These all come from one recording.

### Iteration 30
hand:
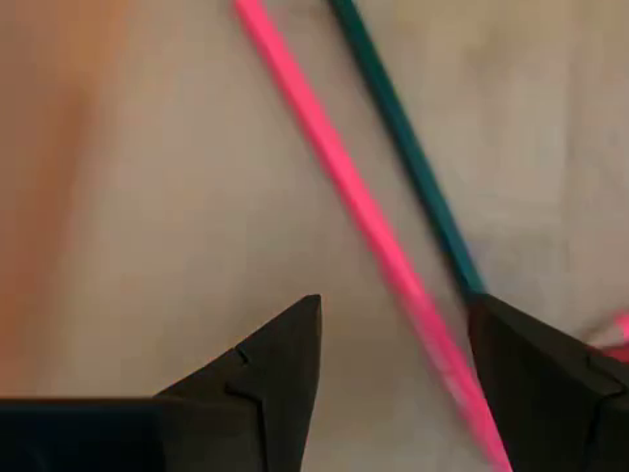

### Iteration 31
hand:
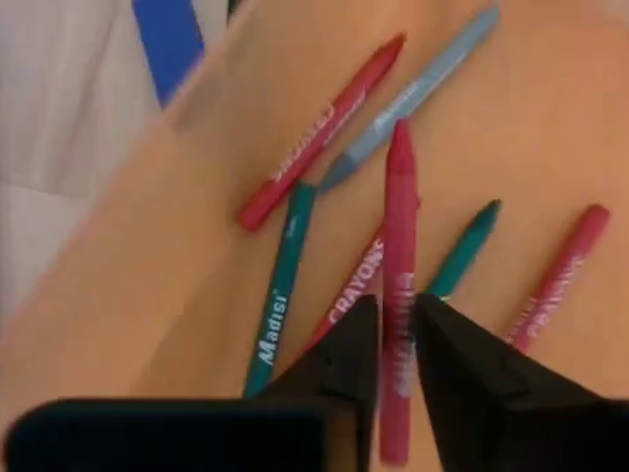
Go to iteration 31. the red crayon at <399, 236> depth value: 96mm
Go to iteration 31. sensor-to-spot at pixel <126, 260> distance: 152mm
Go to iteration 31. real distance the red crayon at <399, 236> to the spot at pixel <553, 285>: 80mm
